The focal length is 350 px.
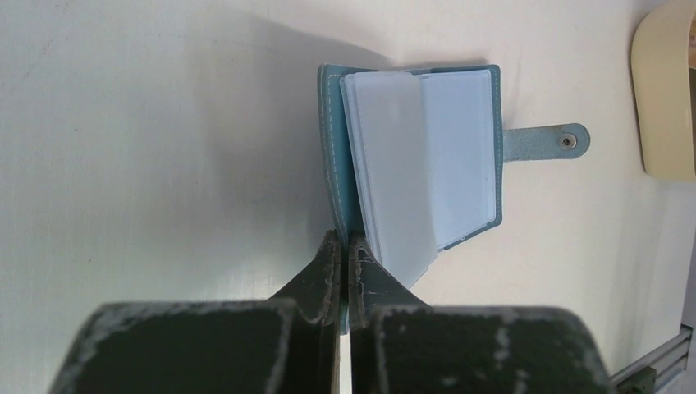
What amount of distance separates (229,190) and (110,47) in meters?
0.060

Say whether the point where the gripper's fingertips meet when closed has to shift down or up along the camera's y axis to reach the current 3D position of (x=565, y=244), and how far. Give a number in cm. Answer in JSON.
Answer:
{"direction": "down", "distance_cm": 2.2}

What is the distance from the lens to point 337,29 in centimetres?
15.8

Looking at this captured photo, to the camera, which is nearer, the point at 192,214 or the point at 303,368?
the point at 303,368

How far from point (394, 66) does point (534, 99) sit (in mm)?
135

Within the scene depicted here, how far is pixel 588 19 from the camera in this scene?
0.286 meters

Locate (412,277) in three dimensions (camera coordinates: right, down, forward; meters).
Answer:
(0.028, 0.035, 0.157)

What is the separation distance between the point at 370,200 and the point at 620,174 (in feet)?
1.163

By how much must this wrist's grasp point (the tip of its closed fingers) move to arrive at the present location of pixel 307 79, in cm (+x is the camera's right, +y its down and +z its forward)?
(-1.7, -6.9, 0.3)

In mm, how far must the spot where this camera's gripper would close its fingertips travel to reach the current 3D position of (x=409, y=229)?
28

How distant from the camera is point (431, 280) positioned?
0.212 meters

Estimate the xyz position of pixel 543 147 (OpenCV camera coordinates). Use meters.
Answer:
(0.124, -0.033, 0.225)

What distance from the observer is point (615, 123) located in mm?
338

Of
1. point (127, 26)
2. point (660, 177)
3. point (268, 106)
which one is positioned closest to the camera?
point (127, 26)

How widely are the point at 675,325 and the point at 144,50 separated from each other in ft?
2.504

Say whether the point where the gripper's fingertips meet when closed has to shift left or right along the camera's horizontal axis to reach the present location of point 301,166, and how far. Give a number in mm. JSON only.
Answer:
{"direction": "left", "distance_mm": 20}

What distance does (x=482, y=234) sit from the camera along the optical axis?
236mm

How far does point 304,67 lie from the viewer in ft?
0.495

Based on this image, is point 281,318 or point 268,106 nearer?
point 281,318

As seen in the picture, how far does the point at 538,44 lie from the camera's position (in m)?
0.250

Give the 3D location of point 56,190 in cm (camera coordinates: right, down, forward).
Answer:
(-9.1, -0.3, 10.9)

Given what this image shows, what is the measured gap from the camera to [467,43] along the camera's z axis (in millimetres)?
208

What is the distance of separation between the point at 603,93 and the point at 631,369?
0.366 m

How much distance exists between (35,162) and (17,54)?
1.21 inches

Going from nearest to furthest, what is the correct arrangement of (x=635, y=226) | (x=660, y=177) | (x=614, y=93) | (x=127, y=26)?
(x=127, y=26) < (x=614, y=93) < (x=660, y=177) < (x=635, y=226)

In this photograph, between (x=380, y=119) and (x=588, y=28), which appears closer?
(x=380, y=119)

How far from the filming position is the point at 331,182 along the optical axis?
12.6 cm
